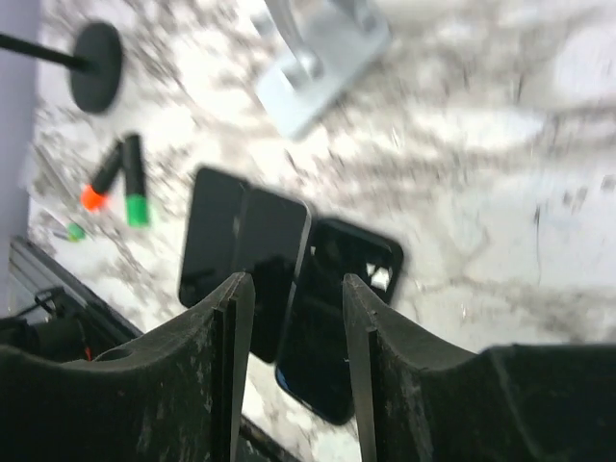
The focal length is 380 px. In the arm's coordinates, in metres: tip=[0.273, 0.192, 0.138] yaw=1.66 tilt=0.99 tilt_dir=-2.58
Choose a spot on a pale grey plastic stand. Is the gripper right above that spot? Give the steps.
Pale grey plastic stand: pixel (345, 36)
Where the gripper would land: (413, 257)
Error right in the picture: about -0.048 m
Error up in the picture: about 0.161 m
Picture right, in the arm's axes = (cos(yaw), sin(yaw)) = (cos(1.66), sin(1.66)) = (-0.089, 0.996)
Picture up, in the arm's axes = (-sin(yaw), cos(yaw)) = (-0.996, -0.089)
Move = error right * picture right + error up * picture up = -0.048 * (-0.089, 0.996) + 0.161 * (-0.996, -0.089) = (-0.156, -0.062) m
Target = tip + move = (0.273, 0.192) + (-0.156, -0.062) = (0.117, 0.130) m
Length of the move = sqrt((-0.156)^2 + (-0.062)^2) = 0.168 m
Lined up (within 0.02 m)? 0.168 >= 0.02, so no
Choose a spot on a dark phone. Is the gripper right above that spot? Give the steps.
Dark phone: pixel (218, 192)
Where the gripper would land: (413, 257)
Error right in the picture: about -0.177 m
Error up in the picture: about 0.054 m
Picture right, in the arm's axes = (cos(yaw), sin(yaw)) = (cos(1.66), sin(1.66)) = (-0.089, 0.996)
Picture up, in the arm's axes = (-sin(yaw), cos(yaw)) = (-0.996, -0.089)
Move = error right * picture right + error up * picture up = -0.177 * (-0.089, 0.996) + 0.054 * (-0.996, -0.089) = (-0.038, -0.181) m
Target = tip + move = (0.273, 0.192) + (-0.038, -0.181) = (0.235, 0.011) m
Length of the move = sqrt((-0.038)^2 + (-0.181)^2) = 0.185 m
Lined up (within 0.02 m)? 0.185 >= 0.02, so no
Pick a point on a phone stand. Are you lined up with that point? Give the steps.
Phone stand: pixel (94, 62)
Where the gripper would land: (413, 257)
Error right in the picture: about -0.377 m
Error up in the picture: about 0.221 m
Picture right, in the arm's axes = (cos(yaw), sin(yaw)) = (cos(1.66), sin(1.66)) = (-0.089, 0.996)
Picture up, in the arm's axes = (-sin(yaw), cos(yaw)) = (-0.996, -0.089)
Move = error right * picture right + error up * picture up = -0.377 * (-0.089, 0.996) + 0.221 * (-0.996, -0.089) = (-0.187, -0.395) m
Target = tip + move = (0.273, 0.192) + (-0.187, -0.395) = (0.086, -0.203) m
Length of the move = sqrt((-0.187)^2 + (-0.395)^2) = 0.437 m
Lined up (within 0.02 m)? 0.437 >= 0.02, so no
